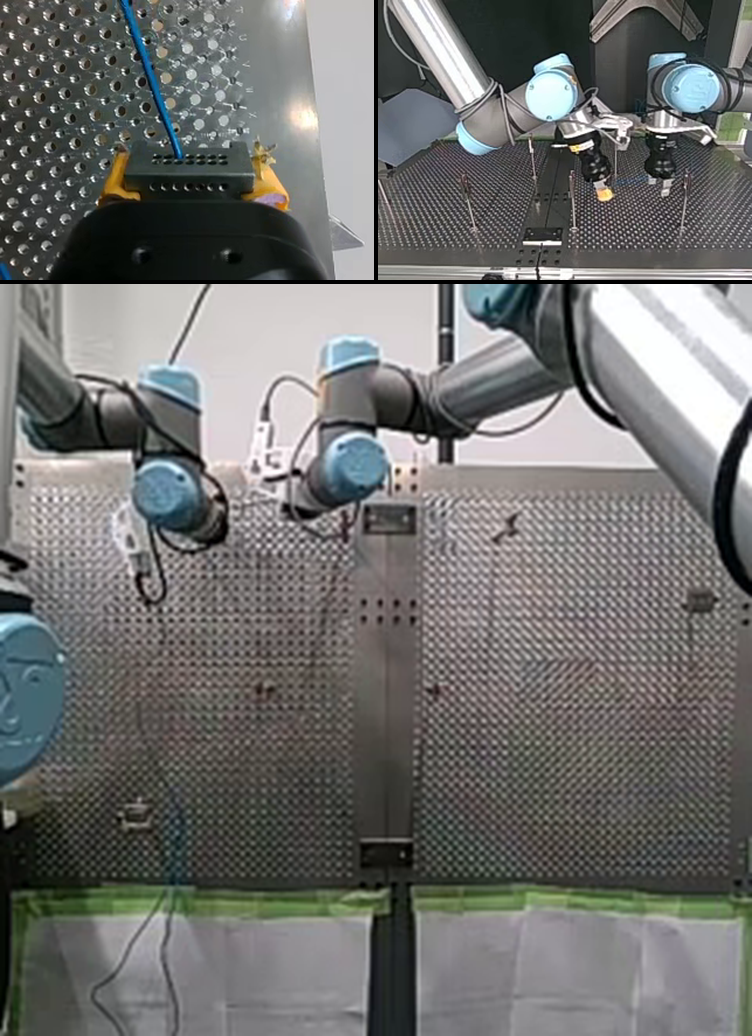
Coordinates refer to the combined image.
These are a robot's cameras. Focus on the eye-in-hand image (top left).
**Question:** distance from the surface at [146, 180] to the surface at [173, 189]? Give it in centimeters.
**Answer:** 0.9

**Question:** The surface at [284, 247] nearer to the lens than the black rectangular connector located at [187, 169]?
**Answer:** Yep.

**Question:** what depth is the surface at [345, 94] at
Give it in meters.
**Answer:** 0.298

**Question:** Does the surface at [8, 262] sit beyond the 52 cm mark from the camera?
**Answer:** Nope.

